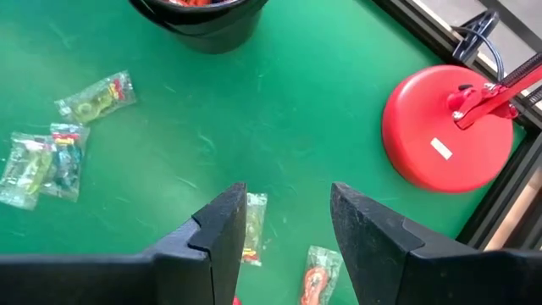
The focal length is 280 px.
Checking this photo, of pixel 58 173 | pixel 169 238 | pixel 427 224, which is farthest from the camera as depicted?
pixel 427 224

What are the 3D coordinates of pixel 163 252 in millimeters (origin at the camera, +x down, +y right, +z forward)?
(21, -22, 57)

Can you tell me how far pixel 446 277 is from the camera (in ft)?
0.156

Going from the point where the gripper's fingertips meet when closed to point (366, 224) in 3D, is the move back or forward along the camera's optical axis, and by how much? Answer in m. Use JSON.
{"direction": "back", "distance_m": 0.033}

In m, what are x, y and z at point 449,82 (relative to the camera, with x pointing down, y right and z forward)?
(-0.076, 0.201, 0.306)

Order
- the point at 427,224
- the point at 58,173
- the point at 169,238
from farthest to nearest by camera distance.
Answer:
the point at 427,224, the point at 58,173, the point at 169,238

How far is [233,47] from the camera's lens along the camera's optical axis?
308 millimetres

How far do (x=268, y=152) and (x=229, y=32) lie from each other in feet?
0.425

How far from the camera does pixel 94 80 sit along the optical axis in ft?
0.977

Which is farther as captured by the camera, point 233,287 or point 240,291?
point 240,291

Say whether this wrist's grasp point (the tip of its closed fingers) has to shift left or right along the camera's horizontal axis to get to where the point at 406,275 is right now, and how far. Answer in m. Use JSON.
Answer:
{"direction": "right", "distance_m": 0.019}

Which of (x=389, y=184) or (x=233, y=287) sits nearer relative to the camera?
(x=233, y=287)

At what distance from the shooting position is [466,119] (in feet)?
0.851

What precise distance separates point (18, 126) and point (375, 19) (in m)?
0.419

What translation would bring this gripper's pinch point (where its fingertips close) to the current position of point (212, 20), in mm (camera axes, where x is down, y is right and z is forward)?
(-118, -55, 101)

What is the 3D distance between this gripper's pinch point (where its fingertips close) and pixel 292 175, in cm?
20.1

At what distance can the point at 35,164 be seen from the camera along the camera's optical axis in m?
0.281

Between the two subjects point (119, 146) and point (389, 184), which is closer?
point (119, 146)

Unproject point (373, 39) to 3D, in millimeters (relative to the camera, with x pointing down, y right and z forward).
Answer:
(-135, 126, 332)

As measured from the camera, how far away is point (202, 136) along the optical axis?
0.996ft

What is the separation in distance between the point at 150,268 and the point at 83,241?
315mm

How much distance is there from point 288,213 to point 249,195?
0.156 ft

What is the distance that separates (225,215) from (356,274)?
44 mm

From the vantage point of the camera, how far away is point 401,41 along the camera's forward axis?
0.336 metres

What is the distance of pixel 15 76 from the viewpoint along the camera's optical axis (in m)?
0.290

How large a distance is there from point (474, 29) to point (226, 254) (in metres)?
0.394

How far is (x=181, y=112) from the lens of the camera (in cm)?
30.4
